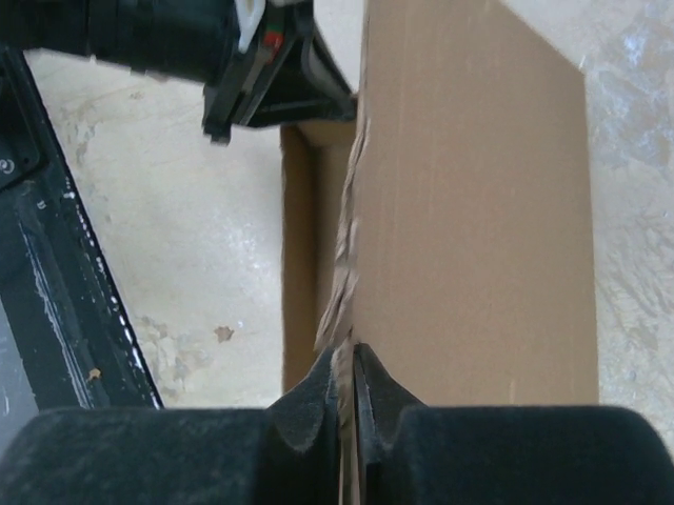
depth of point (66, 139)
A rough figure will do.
Its depth is about 45 centimetres.
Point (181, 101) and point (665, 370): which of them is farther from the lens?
The more distant is point (181, 101).
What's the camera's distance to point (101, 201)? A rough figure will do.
I'd estimate 43 centimetres.
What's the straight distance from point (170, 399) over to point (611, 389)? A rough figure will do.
That's roughly 35 centimetres.
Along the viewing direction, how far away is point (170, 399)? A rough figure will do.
It's roughly 40 centimetres from the lens.
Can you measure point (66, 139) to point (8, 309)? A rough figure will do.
Somewhere around 17 centimetres.
